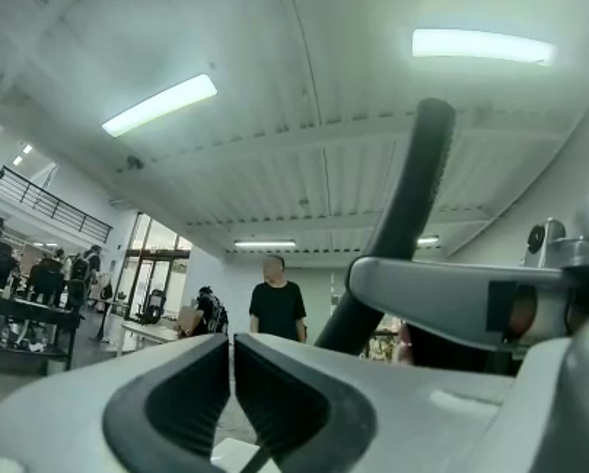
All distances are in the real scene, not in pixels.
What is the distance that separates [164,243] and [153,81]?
6121 millimetres

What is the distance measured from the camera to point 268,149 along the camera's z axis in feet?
6.811

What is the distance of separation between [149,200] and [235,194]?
1535 mm

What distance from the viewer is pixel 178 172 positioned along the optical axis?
2.279 meters

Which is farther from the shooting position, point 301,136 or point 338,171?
point 338,171

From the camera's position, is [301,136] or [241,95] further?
[301,136]

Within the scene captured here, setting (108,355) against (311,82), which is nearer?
(311,82)

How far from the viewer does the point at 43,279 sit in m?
1.597

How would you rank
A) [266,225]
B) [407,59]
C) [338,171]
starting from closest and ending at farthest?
[407,59]
[338,171]
[266,225]

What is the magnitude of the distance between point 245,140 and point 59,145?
2352 millimetres

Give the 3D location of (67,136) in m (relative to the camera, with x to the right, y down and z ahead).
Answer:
(-2.707, -1.257, 1.608)

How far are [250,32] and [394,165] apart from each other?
212.3cm

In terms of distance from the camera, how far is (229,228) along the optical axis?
4188 mm

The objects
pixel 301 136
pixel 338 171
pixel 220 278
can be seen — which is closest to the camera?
pixel 301 136

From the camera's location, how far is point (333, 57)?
1430 mm

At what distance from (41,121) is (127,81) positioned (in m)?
1.392

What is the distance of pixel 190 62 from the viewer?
130.6 cm

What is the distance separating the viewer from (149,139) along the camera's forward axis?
1996mm

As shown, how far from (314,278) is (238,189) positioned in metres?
3.324

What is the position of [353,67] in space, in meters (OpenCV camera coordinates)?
(0.539, -1.294, 1.514)

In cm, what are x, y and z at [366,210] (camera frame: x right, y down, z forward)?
(117.8, -40.1, 366.0)

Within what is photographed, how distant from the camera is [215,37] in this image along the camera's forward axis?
1169 mm

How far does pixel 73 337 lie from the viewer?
149.2 centimetres
